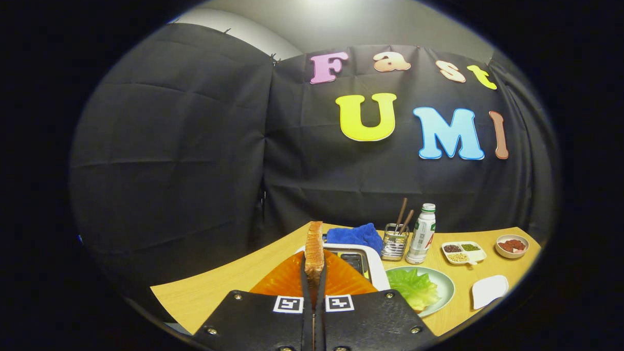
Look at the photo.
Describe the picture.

A gripper holds a piece of browned food over a wooden table with lettuce on a plate, a bottle, a jar of utensils and small dishes, in front of a black curtain with colourful letters.

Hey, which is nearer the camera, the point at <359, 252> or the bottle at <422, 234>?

point at <359, 252>

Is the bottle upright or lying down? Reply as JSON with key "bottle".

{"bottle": "upright"}

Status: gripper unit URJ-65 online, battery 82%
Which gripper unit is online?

Unit URJ-65

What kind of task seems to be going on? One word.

Cooking

